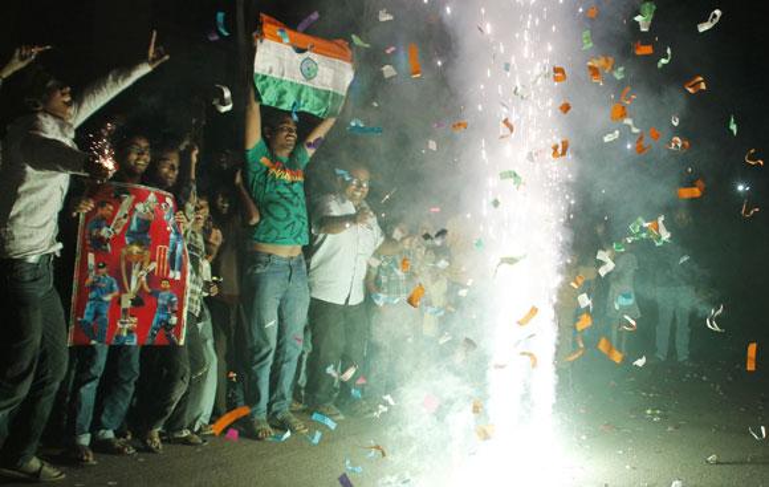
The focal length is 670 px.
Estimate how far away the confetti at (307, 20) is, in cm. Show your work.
Endpoints: (297, 30), (318, 11)
Actual size ≈ 31.4 cm
Size in the image = √((318 − 297)² + (30 − 11)²) = 28 px
Distance from the camera = focal length × actual size ÷ size in the image = 670 × 31.4 ÷ 28 = 751.4 cm
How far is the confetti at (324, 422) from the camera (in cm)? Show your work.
Endpoints: (312, 414), (336, 427)
Actual size ≈ 21.7 cm
Size in the image = √((336 − 312)² + (427 − 414)²) = 27 px
Distance from the camera = focal length × actual size ÷ size in the image = 670 × 21.7 ÷ 27 = 538.5 cm
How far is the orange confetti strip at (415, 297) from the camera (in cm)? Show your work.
Endpoints: (421, 284), (411, 306)
Actual size ≈ 23.1 cm
Size in the image = √((421 − 411)² + (306 − 284)²) = 24 px
Distance from the camera = focal length × actual size ÷ size in the image = 670 × 23.1 ÷ 24 = 644.9 cm
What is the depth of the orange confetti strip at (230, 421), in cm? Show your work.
Endpoints: (211, 431), (248, 406)
Actual size ≈ 32.9 cm
Size in the image = √((248 − 211)² + (431 − 406)²) = 45 px
Distance from the camera = focal length × actual size ÷ size in the image = 670 × 32.9 ÷ 45 = 489.8 cm
